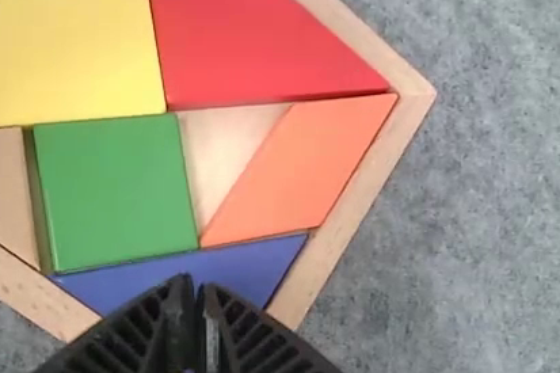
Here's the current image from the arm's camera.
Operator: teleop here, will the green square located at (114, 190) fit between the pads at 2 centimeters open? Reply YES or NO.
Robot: NO
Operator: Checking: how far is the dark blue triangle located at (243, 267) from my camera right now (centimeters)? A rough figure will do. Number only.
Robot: 16
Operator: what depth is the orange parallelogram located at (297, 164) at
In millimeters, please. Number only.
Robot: 170
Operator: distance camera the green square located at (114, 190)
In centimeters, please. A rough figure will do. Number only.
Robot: 15
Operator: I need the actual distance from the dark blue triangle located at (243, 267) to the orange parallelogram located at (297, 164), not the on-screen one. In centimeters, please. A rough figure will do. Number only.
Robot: 3
